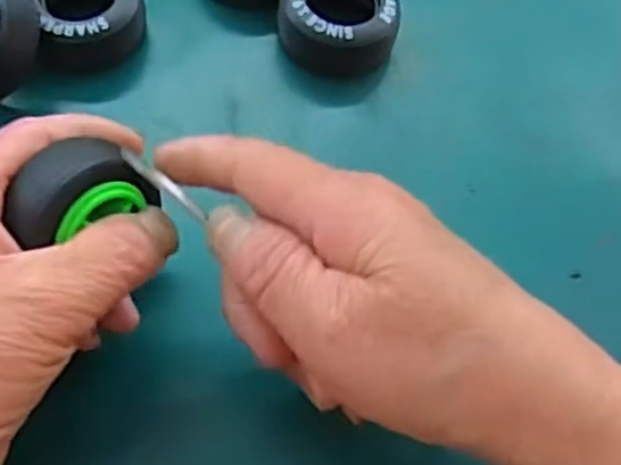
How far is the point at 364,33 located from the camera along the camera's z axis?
1.085 ft

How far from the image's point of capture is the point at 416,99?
347mm

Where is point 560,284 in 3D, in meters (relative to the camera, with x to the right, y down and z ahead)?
(0.092, 0.019, 0.311)

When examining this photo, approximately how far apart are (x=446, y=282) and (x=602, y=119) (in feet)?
0.600

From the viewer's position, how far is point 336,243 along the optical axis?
21.1 cm

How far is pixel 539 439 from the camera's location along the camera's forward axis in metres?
0.194

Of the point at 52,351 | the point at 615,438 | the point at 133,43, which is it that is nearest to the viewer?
the point at 615,438

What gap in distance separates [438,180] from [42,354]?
0.171 meters

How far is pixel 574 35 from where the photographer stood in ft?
1.241

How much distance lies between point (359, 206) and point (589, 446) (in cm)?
7.7

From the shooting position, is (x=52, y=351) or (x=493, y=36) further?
(x=493, y=36)

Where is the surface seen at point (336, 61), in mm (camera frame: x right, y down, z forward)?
(11, -71, 347)

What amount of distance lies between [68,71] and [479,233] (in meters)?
0.179

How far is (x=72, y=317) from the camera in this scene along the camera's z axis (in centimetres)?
21.6

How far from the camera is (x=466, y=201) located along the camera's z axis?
0.320 meters

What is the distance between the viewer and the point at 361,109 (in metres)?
0.342

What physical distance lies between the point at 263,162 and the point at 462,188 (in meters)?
0.120

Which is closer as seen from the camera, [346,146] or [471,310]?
[471,310]

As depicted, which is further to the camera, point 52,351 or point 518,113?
point 518,113

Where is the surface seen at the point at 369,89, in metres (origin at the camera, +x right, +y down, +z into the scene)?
(0.025, -0.060, 0.349)

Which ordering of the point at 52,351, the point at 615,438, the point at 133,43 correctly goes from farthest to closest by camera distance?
the point at 133,43
the point at 52,351
the point at 615,438

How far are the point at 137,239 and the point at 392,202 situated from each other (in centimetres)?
7.4

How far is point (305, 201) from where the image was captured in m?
0.218
